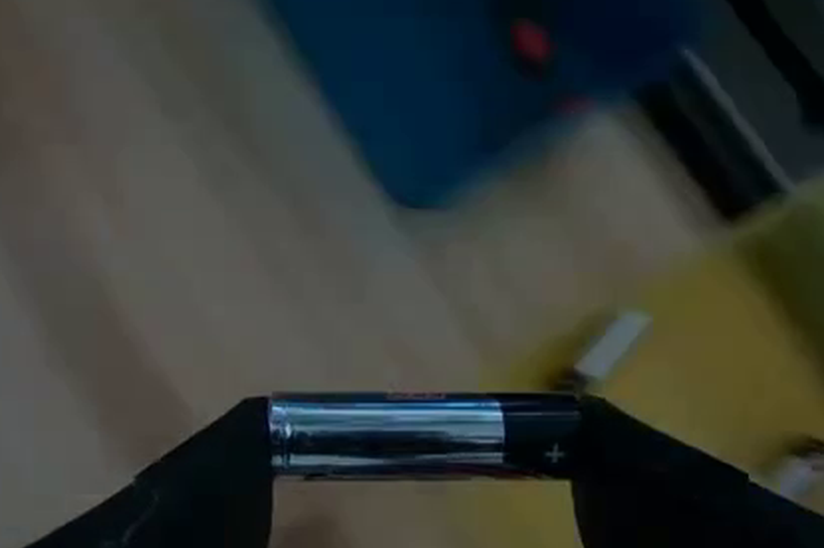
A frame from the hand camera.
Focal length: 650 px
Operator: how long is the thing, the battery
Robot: 45 mm.
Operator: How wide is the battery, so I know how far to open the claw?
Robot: 12 mm.
